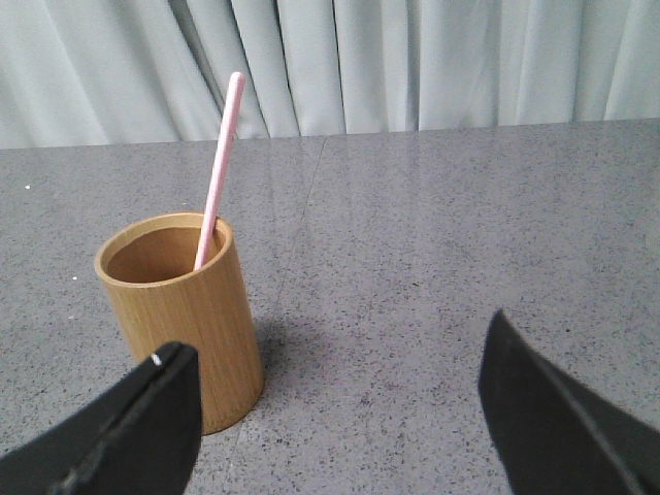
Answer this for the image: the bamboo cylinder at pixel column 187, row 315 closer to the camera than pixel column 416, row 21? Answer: yes
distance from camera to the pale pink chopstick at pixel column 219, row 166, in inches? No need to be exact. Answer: approx. 13 inches
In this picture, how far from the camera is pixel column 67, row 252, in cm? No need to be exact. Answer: approx. 56 centimeters
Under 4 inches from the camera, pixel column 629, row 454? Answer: yes
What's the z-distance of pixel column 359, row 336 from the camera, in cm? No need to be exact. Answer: approx. 41 centimeters
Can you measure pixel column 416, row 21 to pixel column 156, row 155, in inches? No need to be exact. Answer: approx. 17 inches
